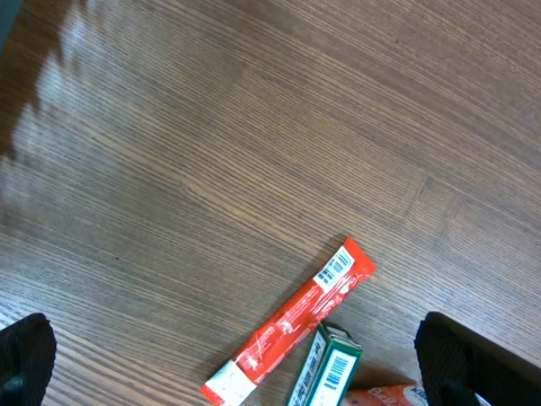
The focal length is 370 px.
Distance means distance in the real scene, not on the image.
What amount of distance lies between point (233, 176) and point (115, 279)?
109mm

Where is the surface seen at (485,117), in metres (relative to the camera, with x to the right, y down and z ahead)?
(0.168, -0.067, 0.303)

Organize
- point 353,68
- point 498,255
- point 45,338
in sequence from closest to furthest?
point 45,338 → point 353,68 → point 498,255

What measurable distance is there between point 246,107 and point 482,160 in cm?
19.4

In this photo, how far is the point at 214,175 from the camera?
25.5 cm

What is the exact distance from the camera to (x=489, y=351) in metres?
0.076

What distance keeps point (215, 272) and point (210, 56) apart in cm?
15.1

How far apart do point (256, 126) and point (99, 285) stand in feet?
0.509

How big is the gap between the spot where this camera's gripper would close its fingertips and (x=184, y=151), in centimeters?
17.6

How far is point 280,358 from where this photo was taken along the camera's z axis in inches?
10.48

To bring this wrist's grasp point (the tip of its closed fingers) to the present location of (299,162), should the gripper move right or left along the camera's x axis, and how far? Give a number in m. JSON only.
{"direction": "right", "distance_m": 0.030}

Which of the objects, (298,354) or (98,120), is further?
(298,354)

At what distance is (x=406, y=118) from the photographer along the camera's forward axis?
287 millimetres

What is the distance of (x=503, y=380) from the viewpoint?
0.070 meters

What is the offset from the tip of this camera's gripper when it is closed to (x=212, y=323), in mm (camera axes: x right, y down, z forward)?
(-33, 53, 167)

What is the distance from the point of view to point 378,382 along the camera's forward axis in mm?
298

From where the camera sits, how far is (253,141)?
0.852ft

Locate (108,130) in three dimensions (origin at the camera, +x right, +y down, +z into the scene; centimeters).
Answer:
(-10.8, -4.9, 23.6)

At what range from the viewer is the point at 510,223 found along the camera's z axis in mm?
316

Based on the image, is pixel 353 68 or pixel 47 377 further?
pixel 353 68

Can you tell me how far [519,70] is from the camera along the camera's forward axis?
1.008ft

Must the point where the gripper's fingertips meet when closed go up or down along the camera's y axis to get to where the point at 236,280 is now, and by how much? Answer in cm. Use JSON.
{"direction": "down", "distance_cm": 2.2}

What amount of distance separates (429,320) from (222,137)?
191 mm

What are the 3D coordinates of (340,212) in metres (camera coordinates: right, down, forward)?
(0.052, 0.007, 0.280)

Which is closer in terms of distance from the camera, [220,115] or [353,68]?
[220,115]

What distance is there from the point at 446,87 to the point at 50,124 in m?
0.289

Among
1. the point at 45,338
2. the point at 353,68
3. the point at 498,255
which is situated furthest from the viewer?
the point at 498,255
